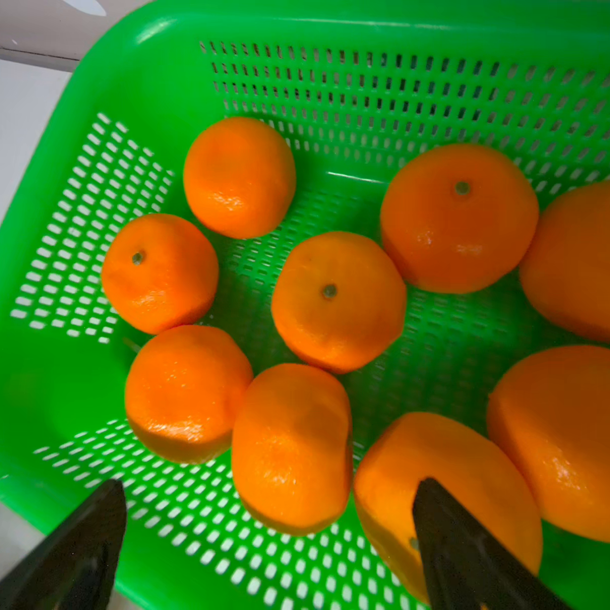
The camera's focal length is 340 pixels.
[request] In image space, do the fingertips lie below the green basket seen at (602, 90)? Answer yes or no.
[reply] yes
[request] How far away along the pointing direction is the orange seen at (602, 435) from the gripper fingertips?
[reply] 3.6 cm
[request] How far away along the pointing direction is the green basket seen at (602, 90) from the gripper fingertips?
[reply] 11.0 cm
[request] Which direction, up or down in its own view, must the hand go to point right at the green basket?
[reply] up
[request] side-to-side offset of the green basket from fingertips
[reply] 14.4 cm right
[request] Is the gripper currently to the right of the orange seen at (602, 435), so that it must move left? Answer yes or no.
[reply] no
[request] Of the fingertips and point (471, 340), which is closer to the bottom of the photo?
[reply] the fingertips
